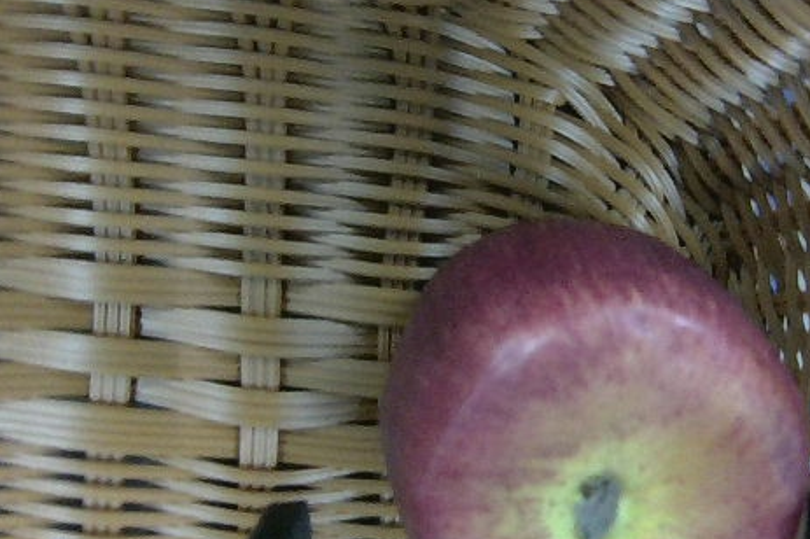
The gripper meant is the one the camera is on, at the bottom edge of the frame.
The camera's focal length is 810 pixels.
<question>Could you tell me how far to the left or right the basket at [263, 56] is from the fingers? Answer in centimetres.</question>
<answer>left 6.2</answer>
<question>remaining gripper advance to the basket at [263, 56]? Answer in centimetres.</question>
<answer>2.9</answer>
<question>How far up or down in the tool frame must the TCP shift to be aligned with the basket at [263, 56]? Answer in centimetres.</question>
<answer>up 9.2</answer>
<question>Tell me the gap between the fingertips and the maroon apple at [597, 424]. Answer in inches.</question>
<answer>1.7</answer>
